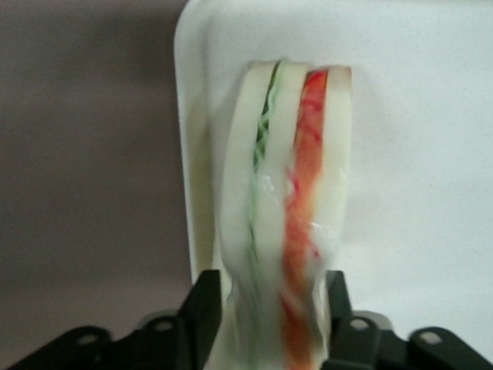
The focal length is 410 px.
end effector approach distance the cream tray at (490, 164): 6 cm.
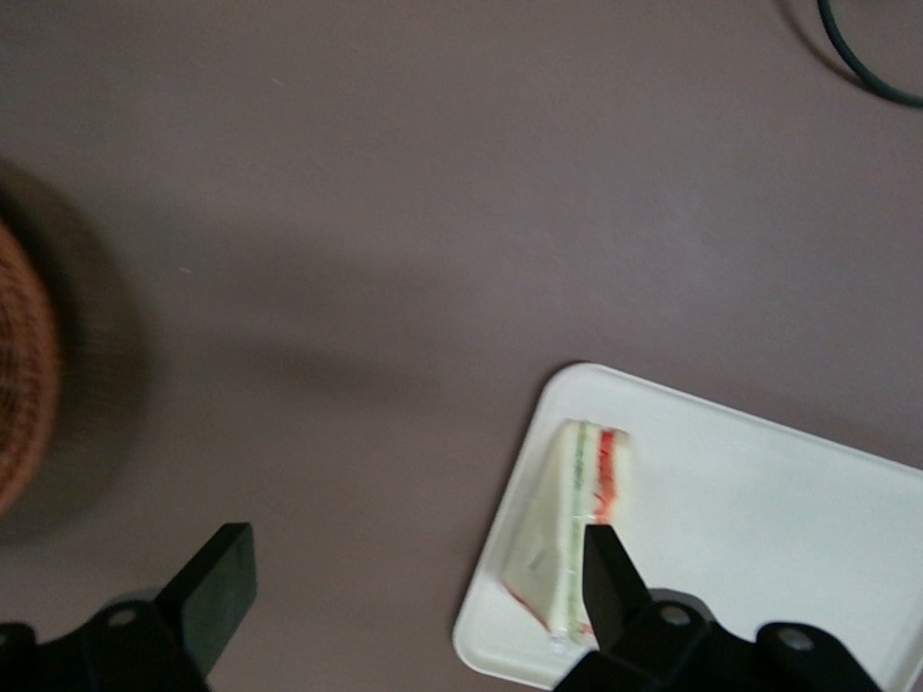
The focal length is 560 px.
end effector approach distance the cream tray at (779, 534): 25 cm.
